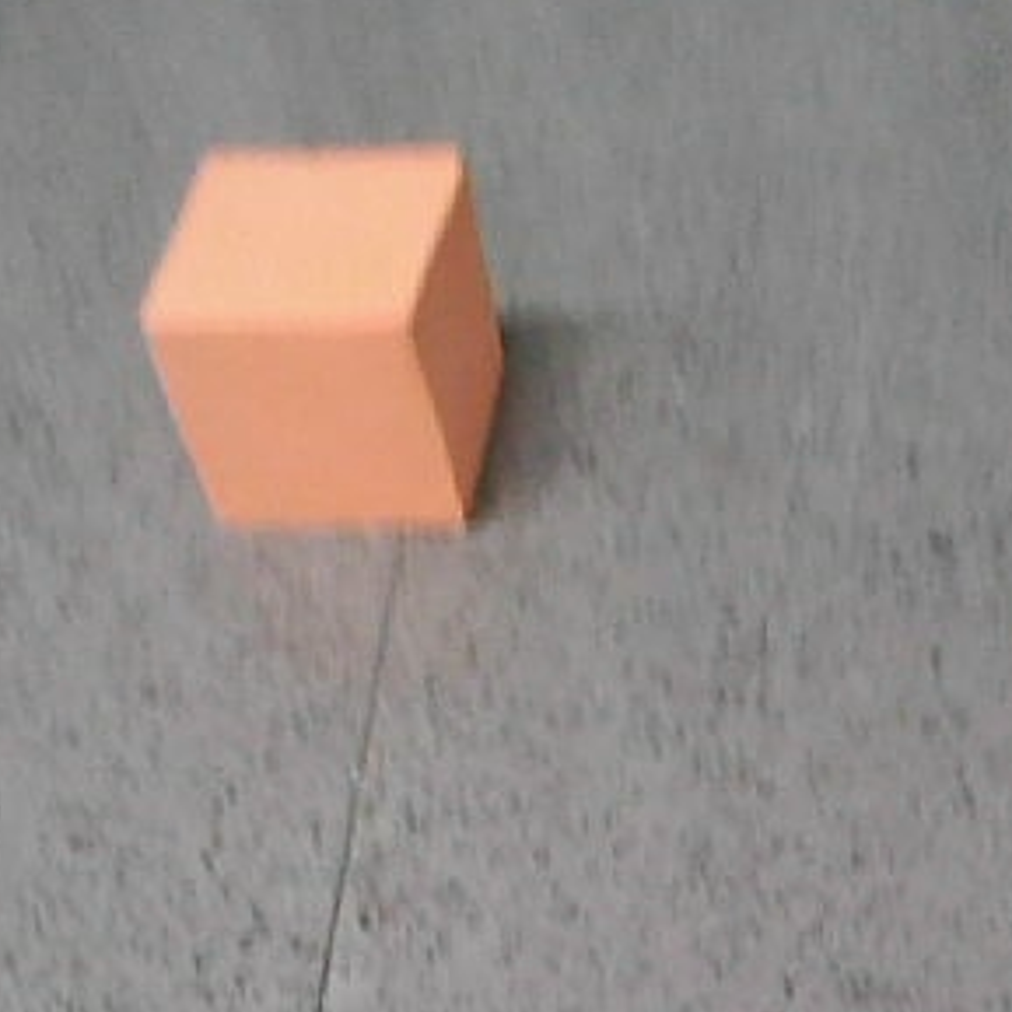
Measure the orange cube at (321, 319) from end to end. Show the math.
True size ≈ 8.3 cm
Endpoints: (316, 152), (328, 527)
Apparent size = √((328 − 316)² + (527 − 152)²) = 375 px
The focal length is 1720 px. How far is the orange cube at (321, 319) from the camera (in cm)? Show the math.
Distance = focal length × true size / apparent size = 1720 × 8.3 / 375 = 38.1 cm
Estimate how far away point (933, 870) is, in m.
0.330
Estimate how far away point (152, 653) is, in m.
0.383
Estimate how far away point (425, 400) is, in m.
0.367
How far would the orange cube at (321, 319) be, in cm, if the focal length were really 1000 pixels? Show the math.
Distance = focal length × true size / apparent size = 1000 × 8.3 / 375 = 22.1 cm
